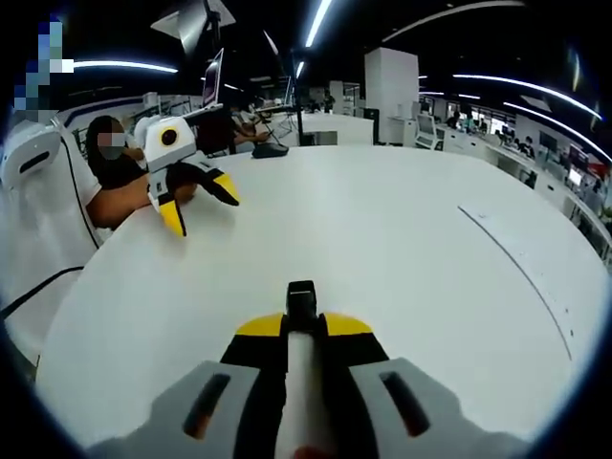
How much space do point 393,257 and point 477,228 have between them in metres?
0.19

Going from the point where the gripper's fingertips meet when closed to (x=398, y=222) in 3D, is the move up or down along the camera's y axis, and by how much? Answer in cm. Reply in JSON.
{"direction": "up", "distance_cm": 6.8}

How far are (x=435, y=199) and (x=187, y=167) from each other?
41.0 cm

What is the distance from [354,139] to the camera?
1979 mm

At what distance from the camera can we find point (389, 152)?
1.969 feet

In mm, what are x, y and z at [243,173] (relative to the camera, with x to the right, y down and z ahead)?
(-140, -132, 431)

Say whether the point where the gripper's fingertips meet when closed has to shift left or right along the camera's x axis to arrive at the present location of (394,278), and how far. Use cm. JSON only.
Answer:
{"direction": "right", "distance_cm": 7.0}

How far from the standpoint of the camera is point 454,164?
1.791 feet

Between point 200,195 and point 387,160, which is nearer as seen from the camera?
point 200,195

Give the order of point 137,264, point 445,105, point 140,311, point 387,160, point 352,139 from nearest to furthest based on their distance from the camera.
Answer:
point 140,311 < point 137,264 < point 387,160 < point 352,139 < point 445,105

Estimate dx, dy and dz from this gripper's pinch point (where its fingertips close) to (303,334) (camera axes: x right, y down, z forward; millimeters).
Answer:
(-13, 15, 1)

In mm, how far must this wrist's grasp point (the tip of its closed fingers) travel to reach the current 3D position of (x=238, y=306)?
69

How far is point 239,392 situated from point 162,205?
0.738 feet

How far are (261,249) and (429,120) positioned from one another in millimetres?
3407

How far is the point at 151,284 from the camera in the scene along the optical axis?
16.2 cm

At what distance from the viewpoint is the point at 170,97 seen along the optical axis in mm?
3894

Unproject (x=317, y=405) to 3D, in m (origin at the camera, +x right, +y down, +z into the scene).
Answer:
(0.007, 0.100, 0.085)

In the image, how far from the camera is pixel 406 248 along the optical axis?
0.676ft

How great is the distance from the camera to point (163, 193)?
203 millimetres

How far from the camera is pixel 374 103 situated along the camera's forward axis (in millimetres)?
4027

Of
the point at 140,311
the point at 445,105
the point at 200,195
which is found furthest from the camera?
the point at 445,105

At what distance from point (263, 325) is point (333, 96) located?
6617 millimetres

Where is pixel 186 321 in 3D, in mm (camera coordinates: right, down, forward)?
(-96, 72, 133)

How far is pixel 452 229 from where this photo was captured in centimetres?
23.4

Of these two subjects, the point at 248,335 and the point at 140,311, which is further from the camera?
the point at 140,311

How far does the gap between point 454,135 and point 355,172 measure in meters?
2.88
